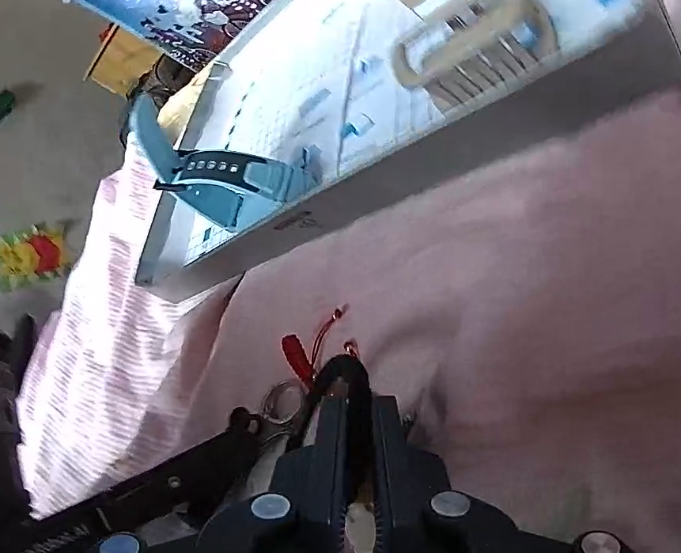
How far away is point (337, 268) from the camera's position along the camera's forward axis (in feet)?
0.70

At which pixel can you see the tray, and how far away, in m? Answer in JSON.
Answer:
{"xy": [443, 156], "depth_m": 0.165}

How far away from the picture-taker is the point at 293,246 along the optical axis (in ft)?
0.80

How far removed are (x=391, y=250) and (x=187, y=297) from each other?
19.3 cm

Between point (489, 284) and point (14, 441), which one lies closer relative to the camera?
point (489, 284)

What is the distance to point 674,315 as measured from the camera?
0.309 ft

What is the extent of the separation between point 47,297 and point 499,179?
2.25 metres

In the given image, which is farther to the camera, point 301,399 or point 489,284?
point 301,399

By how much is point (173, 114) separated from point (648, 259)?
58.2 cm

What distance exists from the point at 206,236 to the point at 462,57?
0.806 feet

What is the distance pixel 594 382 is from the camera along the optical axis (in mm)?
104

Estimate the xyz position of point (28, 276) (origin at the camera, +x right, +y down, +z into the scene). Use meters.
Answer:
(-1.419, -0.007, 1.886)

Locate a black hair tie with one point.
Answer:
(344, 369)

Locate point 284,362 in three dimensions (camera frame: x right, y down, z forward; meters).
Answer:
(-0.025, 0.038, 0.212)

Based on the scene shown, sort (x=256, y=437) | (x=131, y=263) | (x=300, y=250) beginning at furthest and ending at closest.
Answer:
1. (x=131, y=263)
2. (x=300, y=250)
3. (x=256, y=437)

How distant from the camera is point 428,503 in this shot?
75 millimetres

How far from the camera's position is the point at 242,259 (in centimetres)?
26.3

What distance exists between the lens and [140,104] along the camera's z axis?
19.4 cm

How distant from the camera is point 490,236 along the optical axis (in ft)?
0.50
